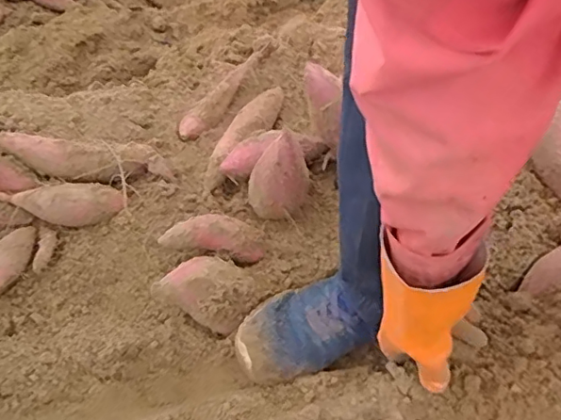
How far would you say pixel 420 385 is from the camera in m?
0.559

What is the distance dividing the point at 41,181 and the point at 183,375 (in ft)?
1.124

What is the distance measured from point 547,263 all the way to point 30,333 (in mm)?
648

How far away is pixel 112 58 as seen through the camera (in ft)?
3.770

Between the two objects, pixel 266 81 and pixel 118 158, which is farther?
pixel 266 81

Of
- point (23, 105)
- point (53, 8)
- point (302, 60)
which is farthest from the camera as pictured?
point (53, 8)

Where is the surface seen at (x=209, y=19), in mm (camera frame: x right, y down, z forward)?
(-161, -433, 1237)

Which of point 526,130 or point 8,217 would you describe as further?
point 8,217

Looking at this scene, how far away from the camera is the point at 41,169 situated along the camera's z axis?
30.07 inches

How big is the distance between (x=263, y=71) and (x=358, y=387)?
55.6cm

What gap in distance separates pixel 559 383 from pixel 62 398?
1.774 feet

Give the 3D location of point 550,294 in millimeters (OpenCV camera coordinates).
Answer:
(323, 101, 669)

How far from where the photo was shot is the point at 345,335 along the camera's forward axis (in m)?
0.635

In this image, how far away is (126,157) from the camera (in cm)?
76.5

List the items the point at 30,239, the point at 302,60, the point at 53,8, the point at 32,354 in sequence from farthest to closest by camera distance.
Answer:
the point at 53,8
the point at 302,60
the point at 30,239
the point at 32,354

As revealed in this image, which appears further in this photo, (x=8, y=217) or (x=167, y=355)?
(x=8, y=217)

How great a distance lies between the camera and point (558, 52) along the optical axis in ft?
1.029

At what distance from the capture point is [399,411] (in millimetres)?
561

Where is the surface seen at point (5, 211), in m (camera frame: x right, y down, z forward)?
(-0.378, 0.002, 0.737)

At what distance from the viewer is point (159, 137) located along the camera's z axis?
84.2 centimetres

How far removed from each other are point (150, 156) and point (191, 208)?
0.097 metres

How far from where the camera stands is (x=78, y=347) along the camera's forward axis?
25.45 inches

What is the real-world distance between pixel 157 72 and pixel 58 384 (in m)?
0.591
